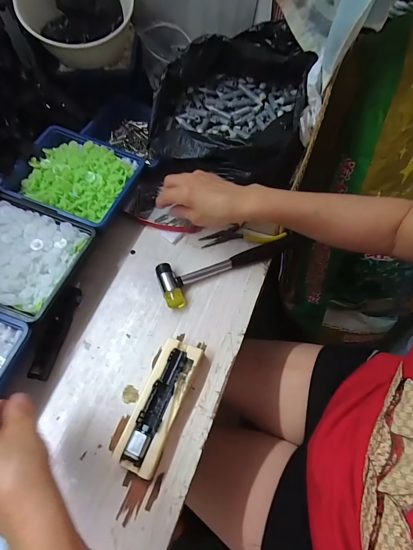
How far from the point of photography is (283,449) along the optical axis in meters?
0.451

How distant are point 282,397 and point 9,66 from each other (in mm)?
637

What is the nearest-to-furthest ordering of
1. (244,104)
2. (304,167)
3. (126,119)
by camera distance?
(304,167), (244,104), (126,119)

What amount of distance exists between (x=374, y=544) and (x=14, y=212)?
1.665 feet

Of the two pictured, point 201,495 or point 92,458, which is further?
point 201,495

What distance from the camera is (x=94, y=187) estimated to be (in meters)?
0.437

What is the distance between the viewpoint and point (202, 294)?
16.30 inches

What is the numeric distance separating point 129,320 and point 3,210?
0.744 ft

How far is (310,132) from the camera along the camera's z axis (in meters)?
0.460

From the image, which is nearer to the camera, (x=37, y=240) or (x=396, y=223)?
(x=396, y=223)

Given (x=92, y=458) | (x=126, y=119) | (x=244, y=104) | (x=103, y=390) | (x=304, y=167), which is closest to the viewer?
(x=92, y=458)

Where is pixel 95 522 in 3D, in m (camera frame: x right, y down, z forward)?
(-0.110, 0.246, 0.299)

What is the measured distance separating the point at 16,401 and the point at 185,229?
29.3 cm

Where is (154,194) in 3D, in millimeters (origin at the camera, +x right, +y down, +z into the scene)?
(-85, -133, 498)

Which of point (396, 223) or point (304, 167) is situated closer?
point (396, 223)

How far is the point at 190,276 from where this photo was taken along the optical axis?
415 mm

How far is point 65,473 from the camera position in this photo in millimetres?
318

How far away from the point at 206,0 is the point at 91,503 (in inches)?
28.28

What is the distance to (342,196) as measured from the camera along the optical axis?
1.192ft

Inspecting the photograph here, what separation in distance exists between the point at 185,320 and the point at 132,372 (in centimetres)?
9.1

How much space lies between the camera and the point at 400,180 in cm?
51.8

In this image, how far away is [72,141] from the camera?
0.480m

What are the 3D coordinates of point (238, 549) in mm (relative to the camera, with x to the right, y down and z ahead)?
(44, 370, 408)
